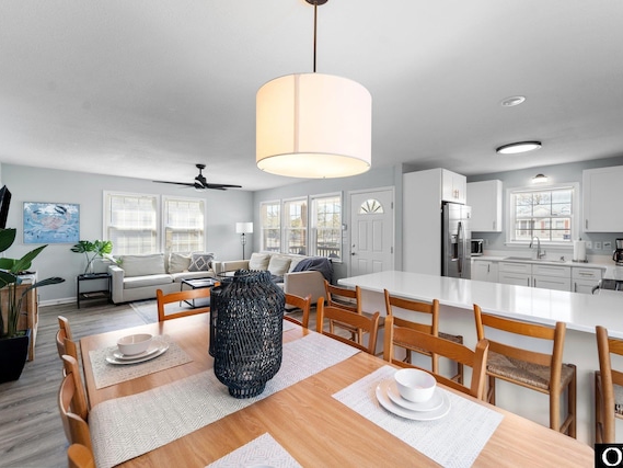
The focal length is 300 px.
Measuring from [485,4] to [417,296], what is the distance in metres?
1.69

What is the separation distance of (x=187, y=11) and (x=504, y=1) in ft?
5.00

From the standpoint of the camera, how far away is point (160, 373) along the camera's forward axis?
1.24 metres

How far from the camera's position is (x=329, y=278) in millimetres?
5474

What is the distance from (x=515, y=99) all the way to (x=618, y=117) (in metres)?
1.23

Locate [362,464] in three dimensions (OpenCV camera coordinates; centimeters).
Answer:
(13, 57, 73)

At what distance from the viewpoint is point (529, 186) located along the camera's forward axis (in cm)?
471

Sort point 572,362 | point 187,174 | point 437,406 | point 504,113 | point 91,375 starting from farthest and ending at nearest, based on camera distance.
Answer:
point 187,174 → point 504,113 → point 572,362 → point 91,375 → point 437,406

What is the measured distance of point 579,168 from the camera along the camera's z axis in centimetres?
426

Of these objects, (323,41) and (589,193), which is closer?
(323,41)

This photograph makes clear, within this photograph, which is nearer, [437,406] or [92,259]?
[437,406]

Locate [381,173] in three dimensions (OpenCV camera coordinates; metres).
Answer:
(1.21, -1.03, 5.02)

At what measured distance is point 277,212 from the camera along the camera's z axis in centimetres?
731

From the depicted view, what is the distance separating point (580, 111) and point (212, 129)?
3.50 meters

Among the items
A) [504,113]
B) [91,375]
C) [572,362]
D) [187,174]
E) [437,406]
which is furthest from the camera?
[187,174]

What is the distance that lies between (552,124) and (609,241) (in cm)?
256

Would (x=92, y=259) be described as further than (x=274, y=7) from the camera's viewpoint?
Yes

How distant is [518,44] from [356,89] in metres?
1.31

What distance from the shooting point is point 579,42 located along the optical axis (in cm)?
160

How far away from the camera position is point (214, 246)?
7.41 meters

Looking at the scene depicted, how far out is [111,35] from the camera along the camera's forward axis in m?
1.71

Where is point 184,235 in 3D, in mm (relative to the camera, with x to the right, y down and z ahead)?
(-2899, 27, 6965)

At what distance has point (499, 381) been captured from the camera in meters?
1.78
